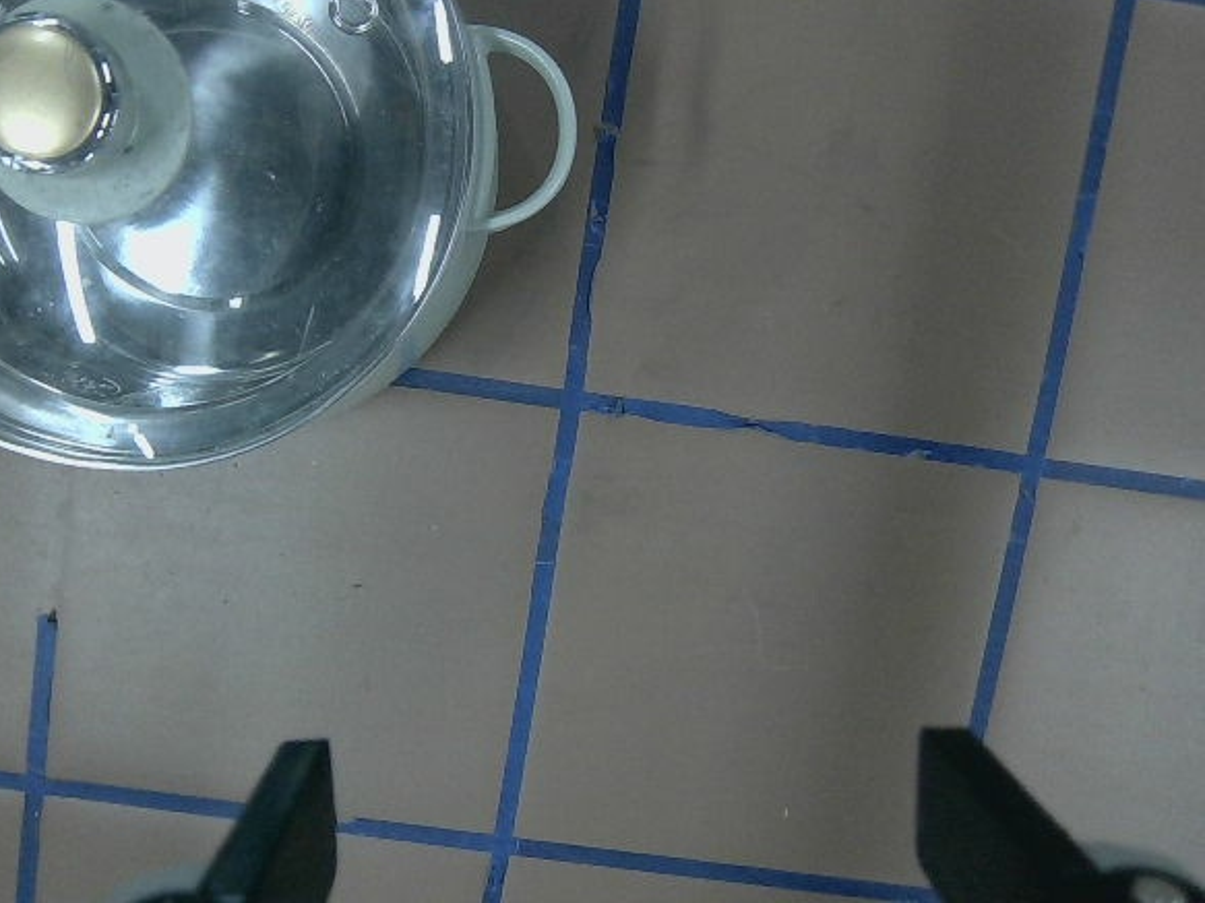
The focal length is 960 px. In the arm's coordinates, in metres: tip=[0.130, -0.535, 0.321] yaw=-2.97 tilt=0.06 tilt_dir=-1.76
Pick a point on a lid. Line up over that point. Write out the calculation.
Lid: pixel (178, 133)
Where the gripper would land: (561, 484)
Gap right in the image ≈ -0.119 m
Gap up in the image ≈ 0.136 m
Image right, in the arm's axes = (cos(yaw), sin(yaw)) = (cos(-2.97), sin(-2.97)) = (-0.985, -0.171)
Image up, in the arm's axes = (-sin(yaw), cos(yaw)) = (0.171, -0.985)
Move = gap right · image right + gap up · image up = -0.119 · (-0.985, -0.171) + 0.136 · (0.171, -0.985) = (0.140, -0.114) m
Goal = tip + move = (0.130, -0.535) + (0.140, -0.114) = (0.270, -0.649) m
Length of the move = √(0.140² + (-0.114)²) = 0.181 m
Lined up before moving (within 0.02 m)? 0.181 ≥ 0.02, so no
